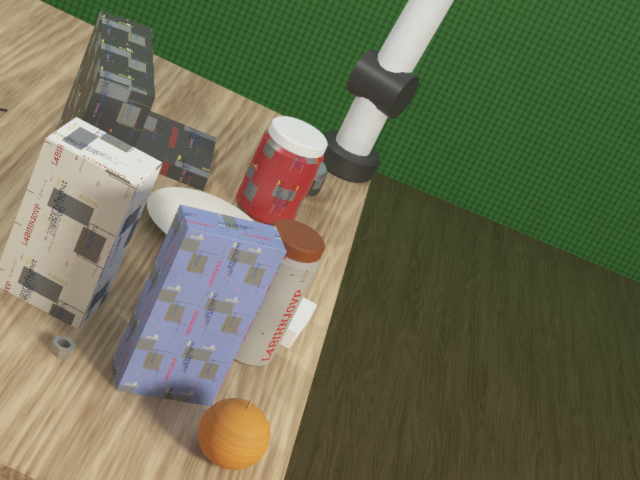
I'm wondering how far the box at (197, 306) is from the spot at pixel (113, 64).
0.28m
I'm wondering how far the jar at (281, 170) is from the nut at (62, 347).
0.43m
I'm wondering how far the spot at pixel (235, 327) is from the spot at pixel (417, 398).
2.03m
